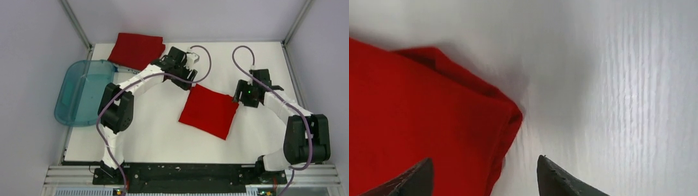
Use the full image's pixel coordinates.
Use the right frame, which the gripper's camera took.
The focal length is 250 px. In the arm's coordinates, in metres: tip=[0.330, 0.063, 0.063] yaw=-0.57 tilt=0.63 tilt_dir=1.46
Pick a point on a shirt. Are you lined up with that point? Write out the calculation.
Shirt: pixel (384, 119)
Where the gripper would land if it went straight down: (501, 142)
Error right in the picture ~ -0.095 m
Error up in the picture ~ 0.009 m
Picture right, in the arm's axes = (cos(yaw), sin(yaw)) = (cos(-0.57), sin(-0.57)) = (0.842, -0.540)
Picture up, in the arm's axes = (-sin(yaw), cos(yaw)) = (0.540, 0.842)
Move = error right * picture right + error up * picture up = -0.095 * (0.842, -0.540) + 0.009 * (0.540, 0.842) = (-0.075, 0.059) m
Goal = tip + move = (0.330, 0.063) + (-0.075, 0.059) = (0.255, 0.122) m
Distance to move = sqrt((-0.075)**2 + 0.059**2) = 0.095 m
Lined up (within 0.02 m)? 0.095 >= 0.02, so no
